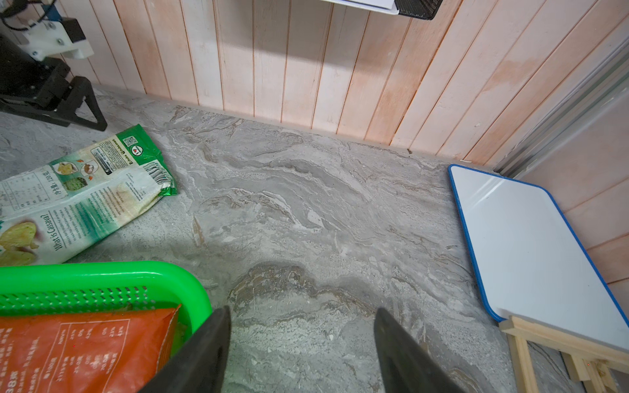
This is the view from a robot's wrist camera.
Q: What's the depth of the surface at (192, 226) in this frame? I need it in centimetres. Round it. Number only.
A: 34
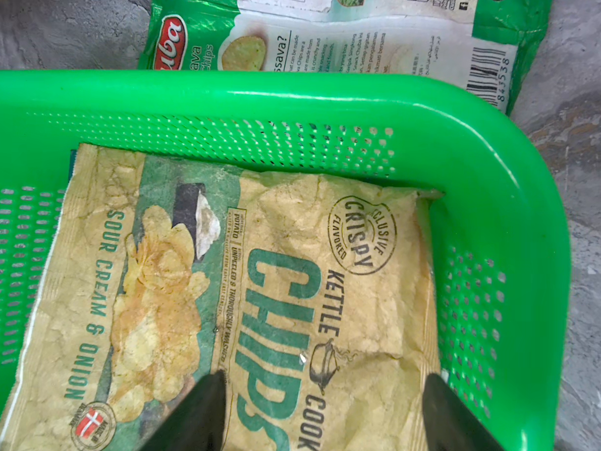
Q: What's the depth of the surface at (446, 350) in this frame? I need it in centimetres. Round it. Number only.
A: 18
